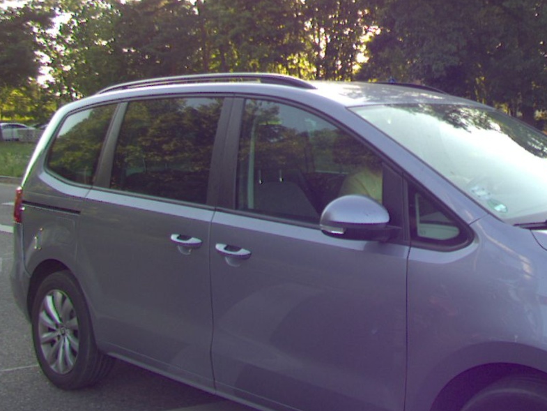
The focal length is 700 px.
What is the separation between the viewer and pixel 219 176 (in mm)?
3752

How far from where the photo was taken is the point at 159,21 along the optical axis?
192 ft

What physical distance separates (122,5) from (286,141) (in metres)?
61.2

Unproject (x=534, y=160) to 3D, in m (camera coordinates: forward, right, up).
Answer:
(3.55, 1.39, 0.22)

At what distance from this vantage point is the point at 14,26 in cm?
5032

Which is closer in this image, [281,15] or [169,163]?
[169,163]

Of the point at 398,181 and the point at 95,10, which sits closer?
the point at 398,181

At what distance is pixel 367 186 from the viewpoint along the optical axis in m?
4.23

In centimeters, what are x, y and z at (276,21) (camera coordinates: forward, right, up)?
(5118, 35, 1328)

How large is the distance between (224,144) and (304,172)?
0.80 m

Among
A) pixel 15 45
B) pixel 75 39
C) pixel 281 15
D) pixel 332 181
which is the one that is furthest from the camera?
pixel 75 39

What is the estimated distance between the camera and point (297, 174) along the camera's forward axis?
429 cm

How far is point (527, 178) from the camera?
10.7ft

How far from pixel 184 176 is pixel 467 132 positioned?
1.55 metres

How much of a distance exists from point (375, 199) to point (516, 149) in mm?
1006

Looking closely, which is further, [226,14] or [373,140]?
[226,14]

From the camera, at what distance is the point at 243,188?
3.93 metres

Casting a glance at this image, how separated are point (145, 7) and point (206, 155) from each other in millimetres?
60932

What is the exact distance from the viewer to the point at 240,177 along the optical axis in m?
3.95

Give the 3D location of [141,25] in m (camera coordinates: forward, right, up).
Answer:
(59.84, -11.07, 14.91)

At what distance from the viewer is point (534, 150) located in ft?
12.2

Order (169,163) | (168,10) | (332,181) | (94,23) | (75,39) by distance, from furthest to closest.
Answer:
1. (75,39)
2. (94,23)
3. (168,10)
4. (332,181)
5. (169,163)

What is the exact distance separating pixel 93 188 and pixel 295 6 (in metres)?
51.6
